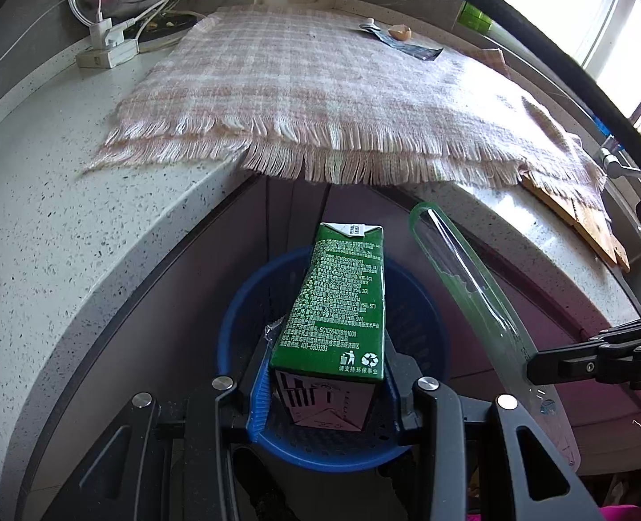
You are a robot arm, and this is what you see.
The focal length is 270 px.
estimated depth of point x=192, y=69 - 8 inches
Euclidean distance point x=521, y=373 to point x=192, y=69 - 15 inches
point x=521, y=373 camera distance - 4 inches
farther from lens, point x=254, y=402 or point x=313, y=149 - Point x=313, y=149
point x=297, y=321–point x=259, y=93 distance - 8 inches
